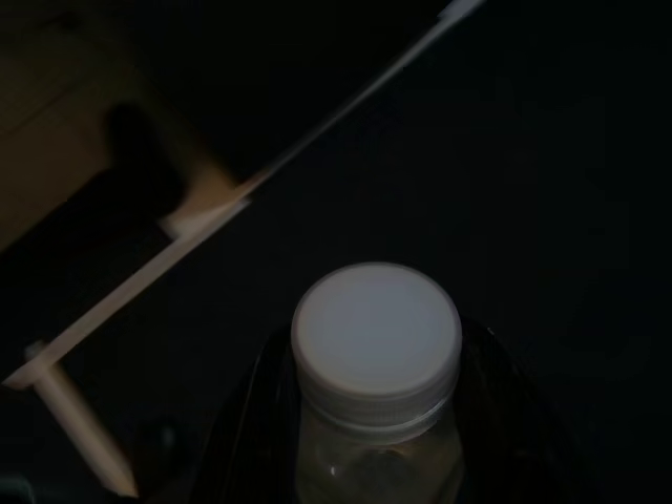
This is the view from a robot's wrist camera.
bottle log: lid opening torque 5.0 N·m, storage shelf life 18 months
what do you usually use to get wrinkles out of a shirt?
An iron

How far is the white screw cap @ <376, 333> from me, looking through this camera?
Close to 0.082 m.

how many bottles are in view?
There's one bottle.

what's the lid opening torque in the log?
5.0 N·m

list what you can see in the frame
A clear bottle with a white lid, a dark surface with a pale edge, and a light-coloured leg or post at lower left.

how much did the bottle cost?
Can't tell the bottle's price from a photo.

